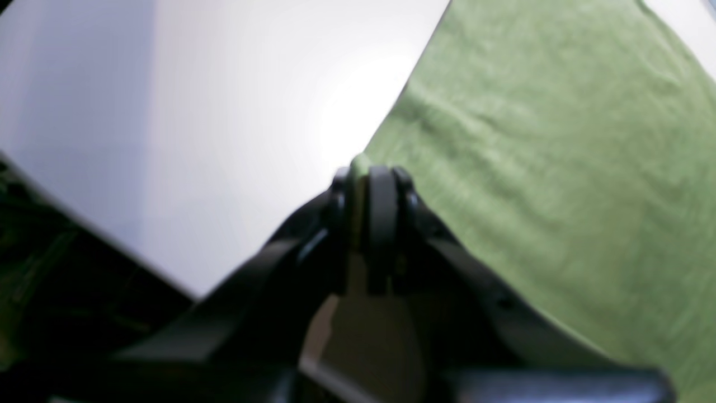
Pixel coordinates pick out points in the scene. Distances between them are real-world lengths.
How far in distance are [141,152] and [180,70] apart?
0.184 feet

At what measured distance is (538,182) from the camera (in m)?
0.23

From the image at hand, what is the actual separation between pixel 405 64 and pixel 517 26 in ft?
0.36

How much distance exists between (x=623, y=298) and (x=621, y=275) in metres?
0.02

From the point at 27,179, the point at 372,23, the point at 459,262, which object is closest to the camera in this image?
the point at 459,262

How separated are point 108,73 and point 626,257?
377mm

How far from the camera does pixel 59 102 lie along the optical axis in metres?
0.17

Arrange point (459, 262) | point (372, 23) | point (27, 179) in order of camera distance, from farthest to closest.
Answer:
1. point (372, 23)
2. point (27, 179)
3. point (459, 262)

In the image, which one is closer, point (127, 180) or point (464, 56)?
point (127, 180)

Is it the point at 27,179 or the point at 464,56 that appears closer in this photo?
the point at 27,179

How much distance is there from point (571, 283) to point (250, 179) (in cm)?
23.2

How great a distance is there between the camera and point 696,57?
29.9 centimetres

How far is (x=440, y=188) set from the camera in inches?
8.17

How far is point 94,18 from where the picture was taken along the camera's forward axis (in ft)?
0.60

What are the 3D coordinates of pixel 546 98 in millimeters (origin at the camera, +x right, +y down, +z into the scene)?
(146, -85, 242)

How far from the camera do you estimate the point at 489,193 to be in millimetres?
215

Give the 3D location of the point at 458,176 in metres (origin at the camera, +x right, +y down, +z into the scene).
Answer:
(0.066, -0.020, 0.212)

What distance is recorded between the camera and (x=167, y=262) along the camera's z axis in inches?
6.57

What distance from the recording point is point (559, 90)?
0.808 ft

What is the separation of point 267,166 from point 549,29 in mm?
261

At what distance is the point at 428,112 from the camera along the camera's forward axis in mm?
216

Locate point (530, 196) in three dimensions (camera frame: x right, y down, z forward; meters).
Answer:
(0.121, -0.006, 0.221)

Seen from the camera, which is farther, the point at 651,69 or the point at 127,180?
the point at 651,69
